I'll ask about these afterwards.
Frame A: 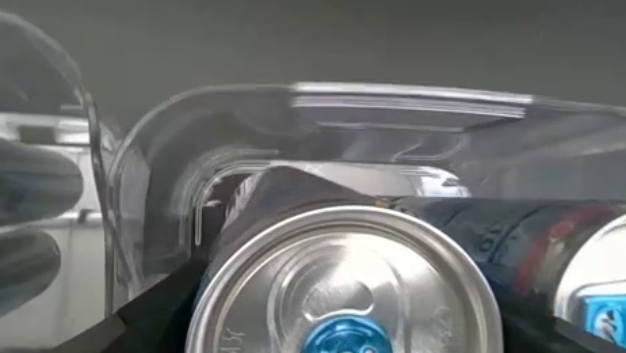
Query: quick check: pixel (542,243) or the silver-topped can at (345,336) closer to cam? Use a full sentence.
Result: Of pixel (542,243) and the silver-topped can at (345,336), the camera is closer to the silver-topped can at (345,336).
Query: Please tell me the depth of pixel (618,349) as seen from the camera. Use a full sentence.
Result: From the viewpoint of this photo, pixel (618,349) is 0.065m away.
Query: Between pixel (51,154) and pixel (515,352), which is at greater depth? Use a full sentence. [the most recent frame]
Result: Between pixel (51,154) and pixel (515,352), the more distant from the lens is pixel (51,154).
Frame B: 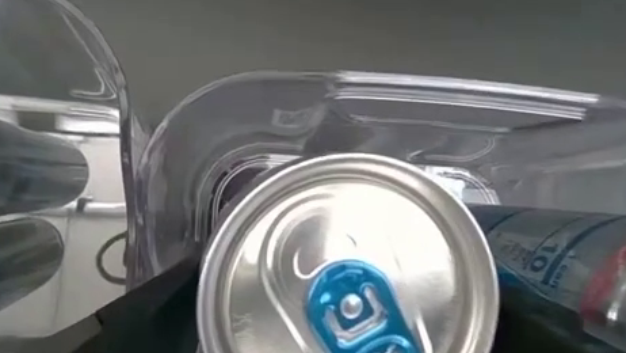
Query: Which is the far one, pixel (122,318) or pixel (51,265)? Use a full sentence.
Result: When pixel (122,318) and pixel (51,265) are compared by camera distance, the farther is pixel (51,265).
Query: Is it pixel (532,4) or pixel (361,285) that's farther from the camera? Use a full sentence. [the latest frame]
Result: Out of pixel (532,4) and pixel (361,285), the one further from the camera is pixel (532,4).
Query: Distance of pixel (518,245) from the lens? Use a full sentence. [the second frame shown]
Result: Pixel (518,245) is at a depth of 0.126m.
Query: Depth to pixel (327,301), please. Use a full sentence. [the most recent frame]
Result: Along the camera's viewing axis, pixel (327,301) is 0.076m out.
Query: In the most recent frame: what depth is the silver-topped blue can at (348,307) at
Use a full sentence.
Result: The photo places the silver-topped blue can at (348,307) at a depth of 0.076m.
